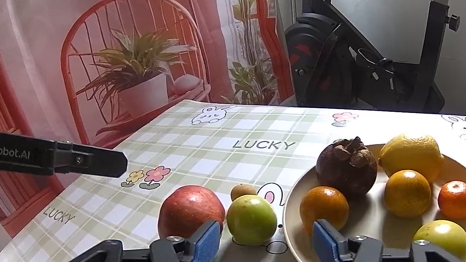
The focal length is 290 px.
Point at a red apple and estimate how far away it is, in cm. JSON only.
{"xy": [191, 211], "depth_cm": 24.0}
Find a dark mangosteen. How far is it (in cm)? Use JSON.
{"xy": [346, 166], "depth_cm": 25.1}
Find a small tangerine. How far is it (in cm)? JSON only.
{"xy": [456, 199], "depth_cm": 20.9}
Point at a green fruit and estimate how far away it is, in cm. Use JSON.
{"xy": [444, 237], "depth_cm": 16.5}
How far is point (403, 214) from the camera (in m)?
0.227
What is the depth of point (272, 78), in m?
1.176
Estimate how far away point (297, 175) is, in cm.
33.9
